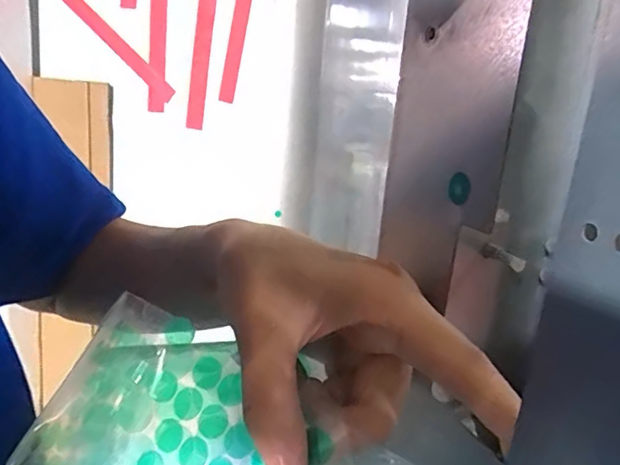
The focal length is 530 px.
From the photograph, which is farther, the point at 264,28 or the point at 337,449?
the point at 264,28

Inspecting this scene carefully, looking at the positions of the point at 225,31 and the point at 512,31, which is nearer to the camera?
the point at 512,31

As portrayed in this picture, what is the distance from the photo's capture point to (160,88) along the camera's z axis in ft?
2.944

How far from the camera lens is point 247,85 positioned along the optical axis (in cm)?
86.6

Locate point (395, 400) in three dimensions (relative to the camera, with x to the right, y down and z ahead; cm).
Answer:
(3.0, 5.8, 18.2)

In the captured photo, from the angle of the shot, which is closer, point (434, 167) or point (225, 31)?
point (434, 167)

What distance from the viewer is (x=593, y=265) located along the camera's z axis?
0.139m

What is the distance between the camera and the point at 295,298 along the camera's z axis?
7.57 inches

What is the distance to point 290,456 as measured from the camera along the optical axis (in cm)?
17.1

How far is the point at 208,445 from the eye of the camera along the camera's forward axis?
19.2 centimetres

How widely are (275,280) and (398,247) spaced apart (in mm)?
58

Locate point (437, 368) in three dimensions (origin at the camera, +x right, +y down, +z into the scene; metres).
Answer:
(0.043, 0.046, 0.178)

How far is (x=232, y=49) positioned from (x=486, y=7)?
2.432 feet

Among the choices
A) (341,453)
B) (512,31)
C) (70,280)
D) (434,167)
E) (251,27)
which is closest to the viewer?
(512,31)

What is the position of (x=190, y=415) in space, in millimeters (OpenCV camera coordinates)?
(-45, 69, 198)

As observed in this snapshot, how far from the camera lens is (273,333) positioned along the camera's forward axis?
185 mm

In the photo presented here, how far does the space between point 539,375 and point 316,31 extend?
2.639ft

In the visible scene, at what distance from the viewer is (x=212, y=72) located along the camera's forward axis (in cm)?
86.9

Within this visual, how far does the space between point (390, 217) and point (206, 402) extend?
0.104 metres

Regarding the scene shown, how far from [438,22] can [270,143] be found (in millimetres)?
708

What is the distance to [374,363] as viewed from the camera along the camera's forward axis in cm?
19.0

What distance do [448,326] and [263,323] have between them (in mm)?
65

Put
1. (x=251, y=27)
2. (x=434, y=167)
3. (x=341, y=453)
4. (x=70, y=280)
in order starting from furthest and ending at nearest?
(x=251, y=27)
(x=70, y=280)
(x=434, y=167)
(x=341, y=453)
